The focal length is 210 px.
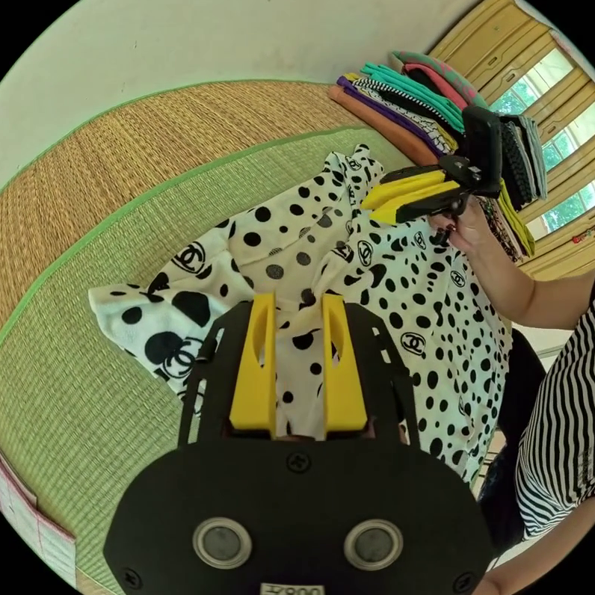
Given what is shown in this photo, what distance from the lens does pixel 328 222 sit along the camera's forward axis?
0.32 metres

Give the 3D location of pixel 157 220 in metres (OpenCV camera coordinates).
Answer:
(-0.179, -0.099, 0.224)

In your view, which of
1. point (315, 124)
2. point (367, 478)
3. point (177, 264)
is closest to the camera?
point (367, 478)

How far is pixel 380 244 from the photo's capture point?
33.9 cm

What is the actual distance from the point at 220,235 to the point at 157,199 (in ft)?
0.39

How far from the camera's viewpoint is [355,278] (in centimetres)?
29.7

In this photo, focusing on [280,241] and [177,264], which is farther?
[280,241]

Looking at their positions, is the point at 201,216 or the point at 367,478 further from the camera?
the point at 201,216

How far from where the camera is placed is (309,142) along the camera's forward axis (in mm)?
394

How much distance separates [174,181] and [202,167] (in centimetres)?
5.2

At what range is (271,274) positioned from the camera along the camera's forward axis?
258 millimetres

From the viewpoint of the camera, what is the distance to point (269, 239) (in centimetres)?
27.1

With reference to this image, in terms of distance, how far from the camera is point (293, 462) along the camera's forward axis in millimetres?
48

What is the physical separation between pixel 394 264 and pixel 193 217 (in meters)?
0.32

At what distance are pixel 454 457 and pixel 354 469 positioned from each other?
45.0 cm

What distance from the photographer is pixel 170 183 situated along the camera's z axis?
243mm

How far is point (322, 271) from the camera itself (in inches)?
11.09

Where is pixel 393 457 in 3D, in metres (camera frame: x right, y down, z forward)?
(0.027, 0.045, 0.045)

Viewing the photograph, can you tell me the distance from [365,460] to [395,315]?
0.30 metres

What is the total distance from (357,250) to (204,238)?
221 millimetres

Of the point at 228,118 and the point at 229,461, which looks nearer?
the point at 229,461

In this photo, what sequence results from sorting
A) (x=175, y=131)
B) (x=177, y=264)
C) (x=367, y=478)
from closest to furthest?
(x=367, y=478) → (x=177, y=264) → (x=175, y=131)

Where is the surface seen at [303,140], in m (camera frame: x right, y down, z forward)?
(0.013, -0.348, 0.390)
